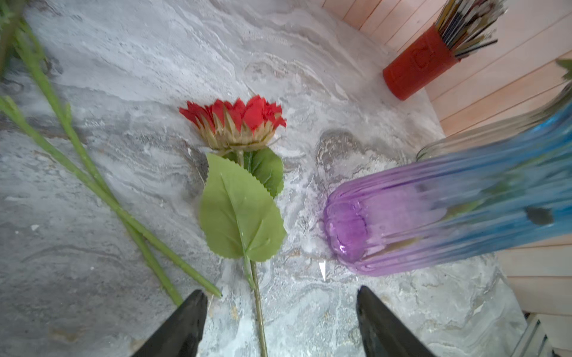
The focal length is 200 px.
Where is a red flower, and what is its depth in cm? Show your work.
Location: (238, 120)
Opposite edges: (231, 103), (235, 148)
Size in the image = sqrt((235 - 231)^2 + (148 - 103)^2) = 45 px
Real size ≈ 3.4 cm
Depth = focal length * real size / size in the image = 200 * 3.4 / 45 = 15.1 cm
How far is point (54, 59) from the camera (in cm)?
16.4
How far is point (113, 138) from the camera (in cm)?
16.7
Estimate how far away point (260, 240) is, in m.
0.175
